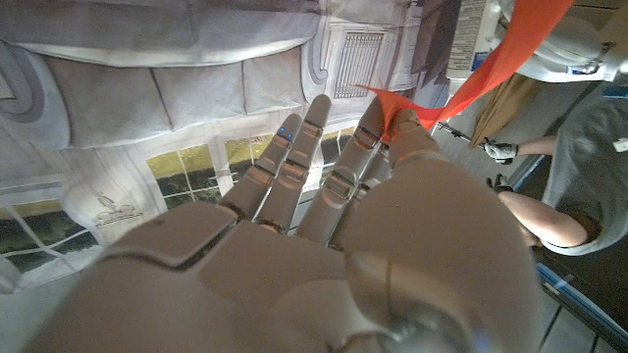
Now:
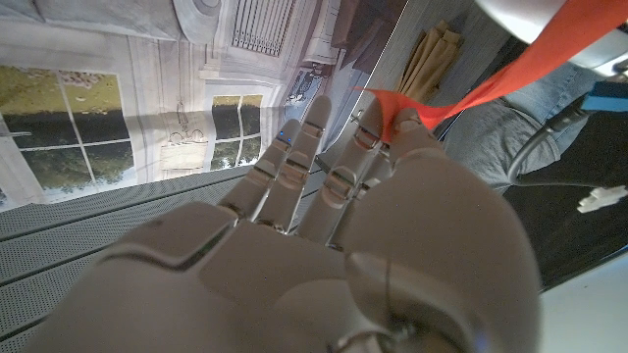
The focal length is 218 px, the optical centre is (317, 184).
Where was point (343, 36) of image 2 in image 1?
[422, 61]
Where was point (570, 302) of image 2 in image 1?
out of view
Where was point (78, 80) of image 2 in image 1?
[257, 141]
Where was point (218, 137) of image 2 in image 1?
[325, 163]
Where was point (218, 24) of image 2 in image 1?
[326, 87]
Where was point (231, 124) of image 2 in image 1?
[332, 152]
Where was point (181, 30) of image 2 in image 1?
[304, 98]
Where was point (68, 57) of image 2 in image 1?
[254, 129]
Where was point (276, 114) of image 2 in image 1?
hidden
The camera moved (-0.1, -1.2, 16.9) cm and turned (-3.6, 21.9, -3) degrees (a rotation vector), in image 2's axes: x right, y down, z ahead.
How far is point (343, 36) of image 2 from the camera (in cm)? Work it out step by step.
Match in image 1: (422, 61)
Lens distortion: small, but non-square pixels can throw off triangulation
Depth ≈ 79.4 cm
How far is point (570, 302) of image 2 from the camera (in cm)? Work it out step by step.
Match in image 1: out of view, so can't triangulate
Depth ≈ 132.0 cm
